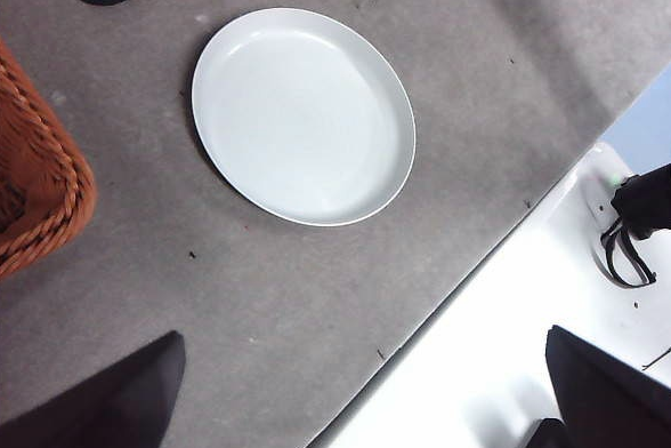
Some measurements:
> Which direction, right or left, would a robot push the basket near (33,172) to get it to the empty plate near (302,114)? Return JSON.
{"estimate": "right"}
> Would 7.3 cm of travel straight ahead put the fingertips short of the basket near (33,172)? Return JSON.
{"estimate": true}
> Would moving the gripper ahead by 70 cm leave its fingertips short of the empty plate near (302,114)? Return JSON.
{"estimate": false}
